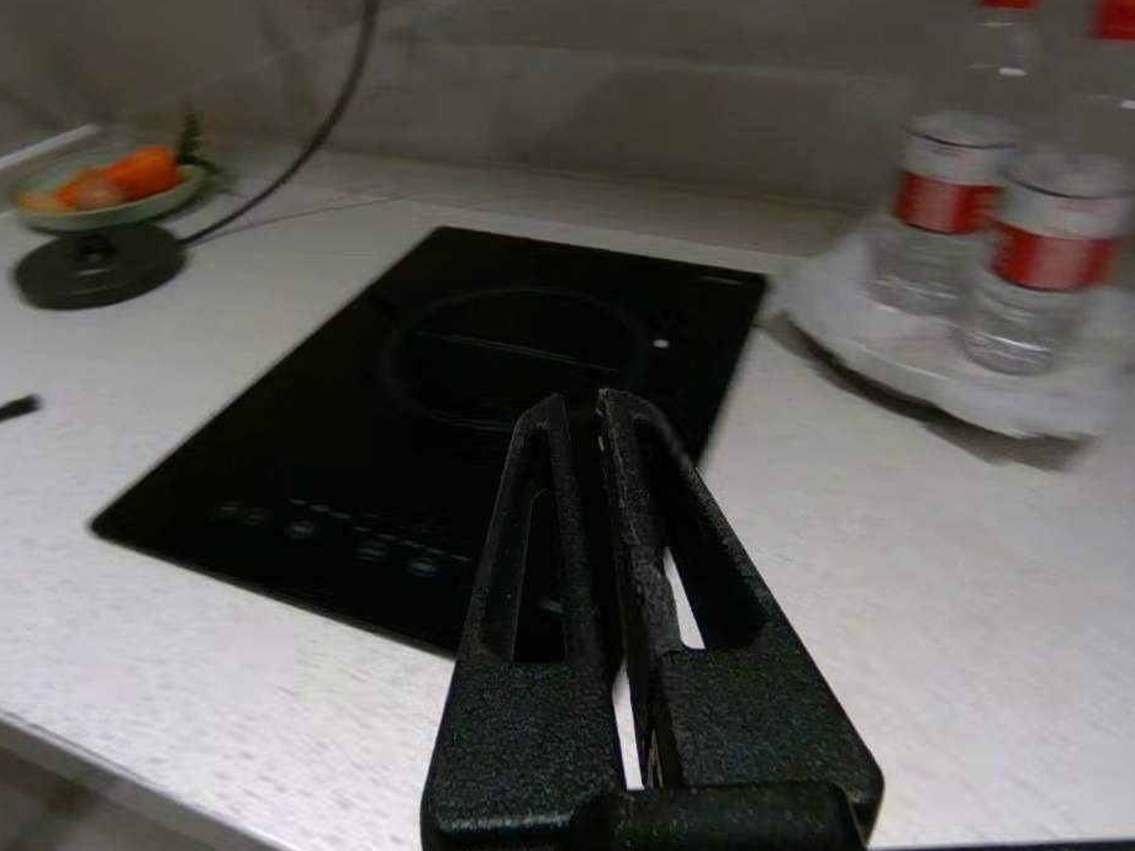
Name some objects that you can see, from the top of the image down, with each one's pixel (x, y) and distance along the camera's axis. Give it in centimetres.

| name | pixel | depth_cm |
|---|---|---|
| orange vegetable | [147, 172] | 78.9 |
| green bowl | [52, 175] | 83.9 |
| black round base | [114, 264] | 67.9 |
| black induction cooktop | [355, 480] | 46.7 |

